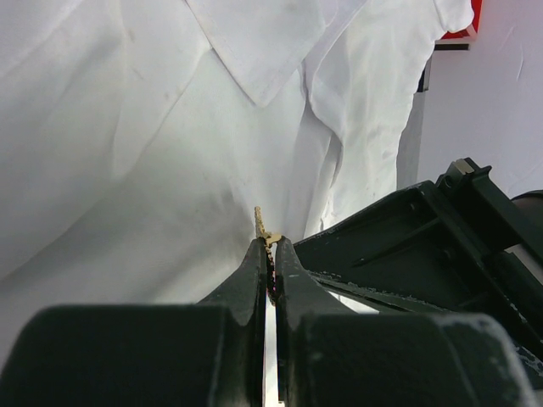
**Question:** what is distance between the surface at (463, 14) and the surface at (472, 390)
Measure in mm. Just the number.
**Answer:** 400

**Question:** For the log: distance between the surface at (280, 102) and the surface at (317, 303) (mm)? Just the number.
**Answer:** 143

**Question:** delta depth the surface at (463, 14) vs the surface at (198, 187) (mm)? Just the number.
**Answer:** 181

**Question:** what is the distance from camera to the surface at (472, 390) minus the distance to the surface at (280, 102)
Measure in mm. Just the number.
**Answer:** -165

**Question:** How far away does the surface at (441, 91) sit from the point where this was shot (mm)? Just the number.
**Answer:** 723

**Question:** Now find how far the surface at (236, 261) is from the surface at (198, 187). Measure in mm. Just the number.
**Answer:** 51

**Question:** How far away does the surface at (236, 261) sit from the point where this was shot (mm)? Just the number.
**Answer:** 179

